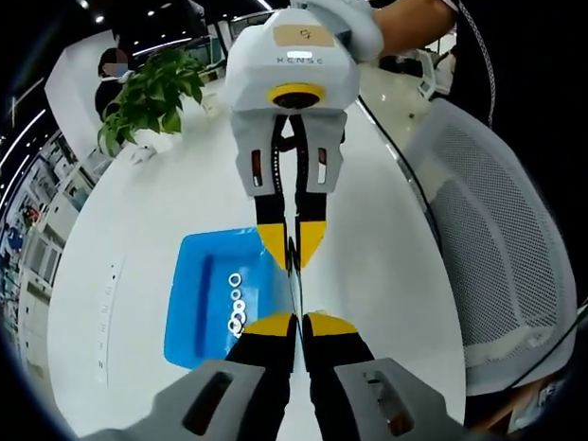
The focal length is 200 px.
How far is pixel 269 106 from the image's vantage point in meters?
0.102

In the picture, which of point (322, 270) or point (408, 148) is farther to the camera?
point (408, 148)

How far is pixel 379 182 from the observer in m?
0.320

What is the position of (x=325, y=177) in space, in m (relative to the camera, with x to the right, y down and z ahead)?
(0.023, -0.032, 0.145)

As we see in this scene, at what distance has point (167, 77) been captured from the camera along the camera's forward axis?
0.338 m

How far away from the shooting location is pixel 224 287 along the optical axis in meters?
0.245

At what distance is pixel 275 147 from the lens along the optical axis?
13.9 cm

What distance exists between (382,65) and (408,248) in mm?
5116

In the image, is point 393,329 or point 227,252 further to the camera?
point 227,252

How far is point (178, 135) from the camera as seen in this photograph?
0.539 m

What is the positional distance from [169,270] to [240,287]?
0.136m

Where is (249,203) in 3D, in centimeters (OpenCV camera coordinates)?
(-7.5, -2.8, 33.2)

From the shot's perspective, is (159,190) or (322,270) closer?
(322,270)

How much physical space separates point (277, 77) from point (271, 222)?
104 millimetres

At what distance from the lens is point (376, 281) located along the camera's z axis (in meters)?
0.223

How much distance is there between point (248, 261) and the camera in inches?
10.38

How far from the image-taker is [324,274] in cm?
24.0

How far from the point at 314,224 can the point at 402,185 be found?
23.9 centimetres

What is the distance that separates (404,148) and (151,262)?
0.521 meters

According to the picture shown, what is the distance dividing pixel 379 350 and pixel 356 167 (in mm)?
302

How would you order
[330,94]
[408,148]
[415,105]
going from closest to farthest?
[330,94]
[408,148]
[415,105]

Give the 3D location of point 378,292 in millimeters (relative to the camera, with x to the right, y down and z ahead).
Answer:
(101, 87, 215)

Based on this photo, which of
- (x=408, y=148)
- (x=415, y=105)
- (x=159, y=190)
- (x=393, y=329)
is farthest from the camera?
(x=415, y=105)
